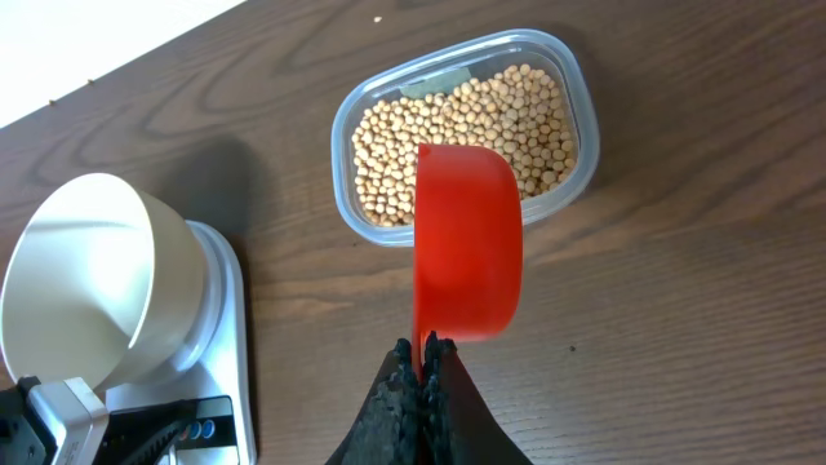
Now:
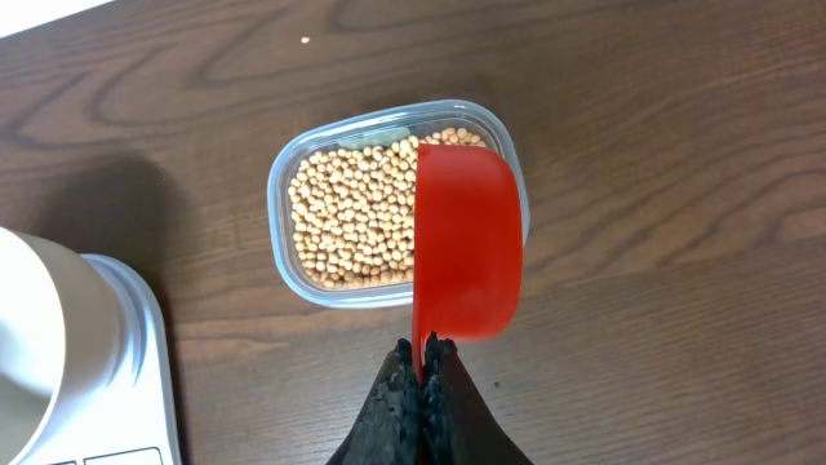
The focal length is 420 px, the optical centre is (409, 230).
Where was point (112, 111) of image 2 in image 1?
[215, 102]
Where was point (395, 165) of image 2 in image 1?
[456, 109]
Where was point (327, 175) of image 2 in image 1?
[389, 123]
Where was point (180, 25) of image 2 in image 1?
[272, 23]
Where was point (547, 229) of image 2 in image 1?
[629, 176]
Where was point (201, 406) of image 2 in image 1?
[271, 363]
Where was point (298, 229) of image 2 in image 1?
[360, 173]
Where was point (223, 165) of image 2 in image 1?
[302, 139]
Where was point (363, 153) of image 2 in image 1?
[424, 100]
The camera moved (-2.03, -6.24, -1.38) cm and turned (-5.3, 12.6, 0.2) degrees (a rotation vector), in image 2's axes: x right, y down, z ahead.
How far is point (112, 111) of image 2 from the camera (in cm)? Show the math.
In image 1: (215, 102)
Lens distortion: small
With the camera's turn undone = (215, 102) rotated by (5.3, -12.6, -0.2) degrees = (77, 36)
Parallax in y = 36 - 111 = -75 px
Pixels from centre = 36 - 230 = -194 px
Depth = (focal length * move down - pixels from centre * move ahead) / parallax = (420 * (-6.24) - (-194) * (-1.38)) / (-75) = (-2620.8 - 267.72) / (-75) = -2888.52 / (-75) = 38.5 cm
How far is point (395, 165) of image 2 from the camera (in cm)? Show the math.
In image 1: (456, 109)
Lens distortion: small
With the camera's turn undone = (456, 109) rotated by (5.3, -12.6, -0.2) degrees = (363, 66)
Parallax in y = 66 - 165 = -99 px
Pixels from centre = 66 - 230 = -164 px
Depth = (focal length * move down - pixels from centre * move ahead) / parallax = (420 * (-6.24) - (-164) * (-1.38)) / (-99) = (-2620.8 - 226.32) / (-99) = -2847.12 / (-99) = 28.8 cm
